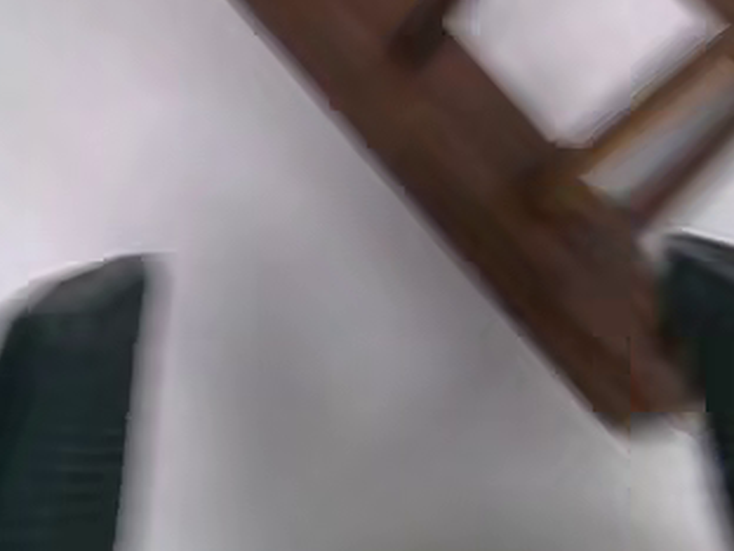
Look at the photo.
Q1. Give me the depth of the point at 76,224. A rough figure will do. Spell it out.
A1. seventeen centimetres

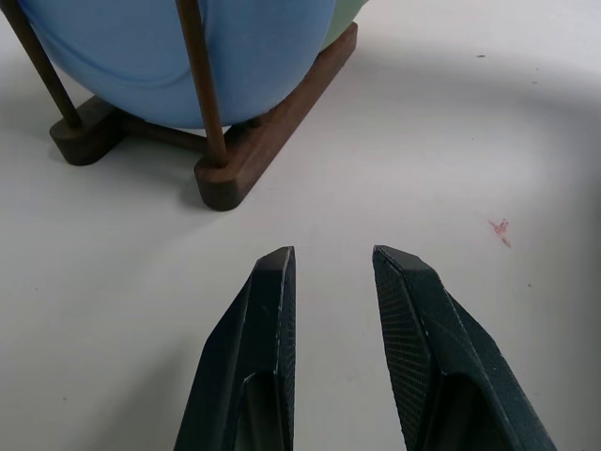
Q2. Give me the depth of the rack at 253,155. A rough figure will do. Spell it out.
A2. nineteen centimetres

